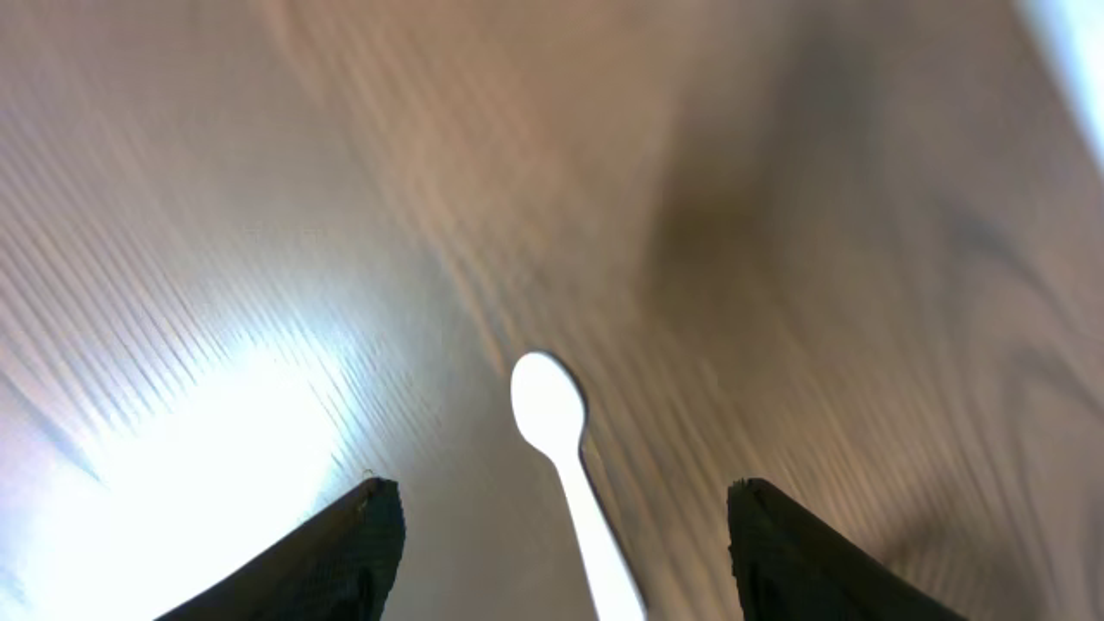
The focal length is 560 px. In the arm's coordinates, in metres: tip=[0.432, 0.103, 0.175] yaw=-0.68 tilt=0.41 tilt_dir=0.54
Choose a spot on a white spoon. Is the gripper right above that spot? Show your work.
White spoon: pixel (549, 411)
Spot straight below the gripper: (499, 354)
Offset right in the image ≈ 0.025 m
Offset up in the image ≈ -0.030 m
Image right, in the arm's axes = (cos(yaw), sin(yaw)) = (cos(-0.68), sin(-0.68)) = (0.778, -0.629)
Image up, in the arm's axes = (-sin(yaw), cos(yaw)) = (0.629, 0.778)
Move = offset right * image right + offset up * image up = 0.025 * (0.778, -0.629) + (-0.030) * (0.629, 0.778) = (0.001, -0.039) m
Target = tip + move = (0.432, 0.103) + (0.001, -0.039) = (0.433, 0.064) m
Distance to move = sqrt(0.001^2 + (-0.039)^2) = 0.039 m
Lined up (within 0.02 m)? 0.039 >= 0.02, so no
